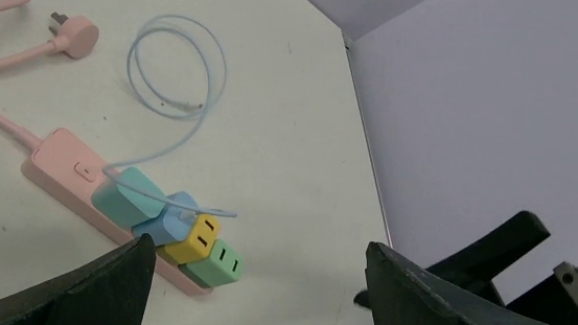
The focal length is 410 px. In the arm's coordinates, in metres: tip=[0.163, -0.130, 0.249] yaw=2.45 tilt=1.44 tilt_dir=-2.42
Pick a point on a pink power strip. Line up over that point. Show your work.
Pink power strip: pixel (64, 166)
Where the gripper would land: (0, 321)
Gap right in the picture: about 0.001 m
Gap up in the picture: about 0.119 m
Picture right, in the arm's axes = (cos(yaw), sin(yaw)) = (cos(2.45), sin(2.45)) = (-0.770, 0.638)
Picture up, in the arm's axes = (-sin(yaw), cos(yaw)) = (-0.638, -0.770)
Move = gap right * picture right + gap up * picture up = 0.001 * (-0.770, 0.638) + 0.119 * (-0.638, -0.770) = (-0.077, -0.091) m
Target = tip + move = (0.163, -0.130) + (-0.077, -0.091) = (0.086, -0.221) m
Distance to move = sqrt((-0.077)^2 + (-0.091)^2) = 0.119 m
Lined up before the move (within 0.02 m)? 0.119 >= 0.02, so no
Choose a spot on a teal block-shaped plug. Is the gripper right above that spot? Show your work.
Teal block-shaped plug: pixel (126, 207)
Where the gripper would land: (0, 321)
Gap right in the picture: about 0.046 m
Gap up in the picture: about 0.092 m
Picture right, in the arm's axes = (cos(yaw), sin(yaw)) = (cos(2.45), sin(2.45)) = (-0.770, 0.638)
Picture up, in the arm's axes = (-sin(yaw), cos(yaw)) = (-0.638, -0.770)
Move = gap right * picture right + gap up * picture up = 0.046 * (-0.770, 0.638) + 0.092 * (-0.638, -0.770) = (-0.094, -0.041) m
Target = tip + move = (0.163, -0.130) + (-0.094, -0.041) = (0.069, -0.171) m
Distance to move = sqrt((-0.094)^2 + (-0.041)^2) = 0.103 m
Lined up (within 0.02 m)? 0.103 >= 0.02, so no
